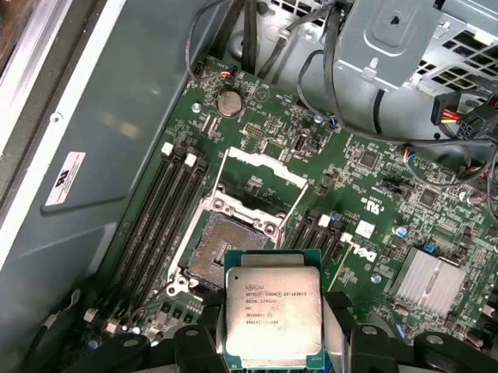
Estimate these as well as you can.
Q1. Please work out how wide the finned silver heatsink @ (428, 283) is. Report lengths in centimeters.
A1. approx. 4.5 cm

